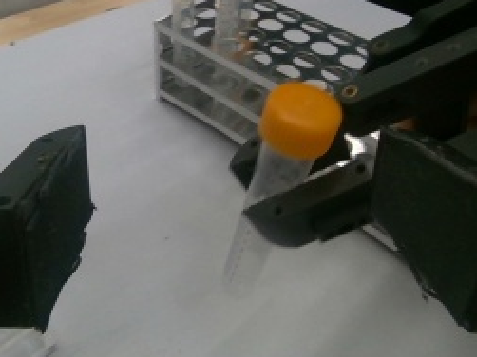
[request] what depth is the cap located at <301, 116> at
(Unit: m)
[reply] 0.108 m
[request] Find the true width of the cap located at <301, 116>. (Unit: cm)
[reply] 2.0 cm
